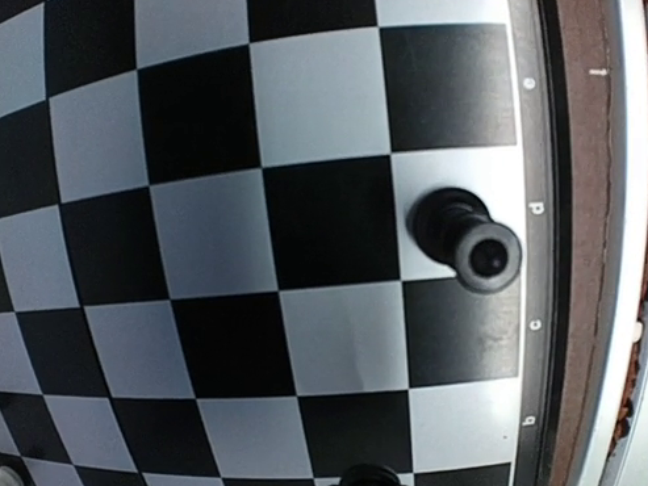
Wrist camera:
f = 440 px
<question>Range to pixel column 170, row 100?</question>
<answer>107 millimeters</answer>
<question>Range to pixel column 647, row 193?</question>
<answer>112 millimeters</answer>
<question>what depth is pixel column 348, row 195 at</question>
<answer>106 millimeters</answer>
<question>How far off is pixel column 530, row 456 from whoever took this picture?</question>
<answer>116 millimeters</answer>
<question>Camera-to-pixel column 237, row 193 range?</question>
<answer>109 millimeters</answer>
